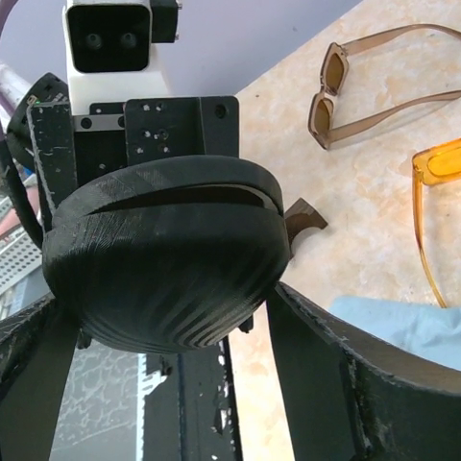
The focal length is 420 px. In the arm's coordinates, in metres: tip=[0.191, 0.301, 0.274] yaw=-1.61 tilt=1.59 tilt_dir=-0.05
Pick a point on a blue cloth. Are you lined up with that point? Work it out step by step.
Blue cloth: pixel (451, 335)
Spot straight below the gripper: (398, 445)
Offset right in the image ~ 0.063 m
Offset up in the image ~ 0.067 m
Image right, in the arm's axes = (cos(yaw), sin(yaw)) = (cos(-1.61), sin(-1.61)) = (-0.039, -0.999)
Image up, in the arm's axes = (-sin(yaw), cos(yaw)) = (0.999, -0.039)
Move = offset right * image right + offset up * image up = 0.063 * (-0.039, -0.999) + 0.067 * (0.999, -0.039) = (0.064, -0.066) m
Target = tip + move = (0.191, 0.301) + (0.064, -0.066) = (0.255, 0.235) m
Length of the move = sqrt(0.064**2 + (-0.066)**2) = 0.092 m
Lined up (within 0.02 m)? 0.092 >= 0.02, so no
